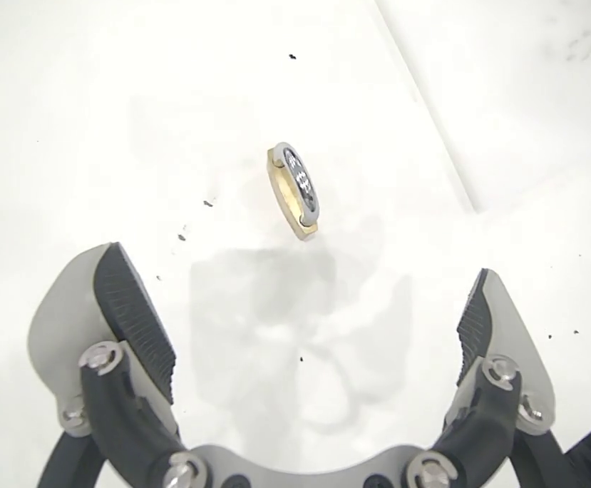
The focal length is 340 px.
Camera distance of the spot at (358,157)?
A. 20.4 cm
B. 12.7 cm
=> A.
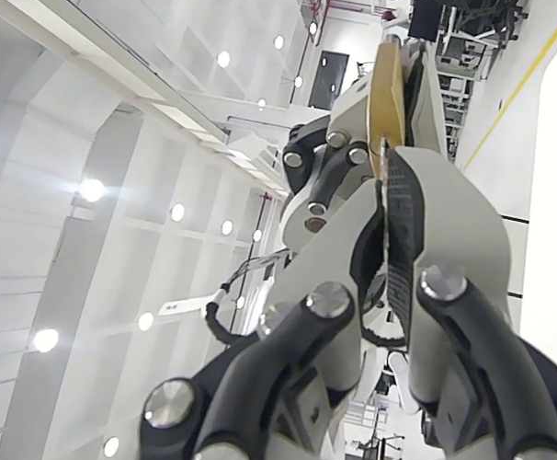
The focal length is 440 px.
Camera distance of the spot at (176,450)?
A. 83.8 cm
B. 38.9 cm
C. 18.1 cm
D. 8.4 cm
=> D.
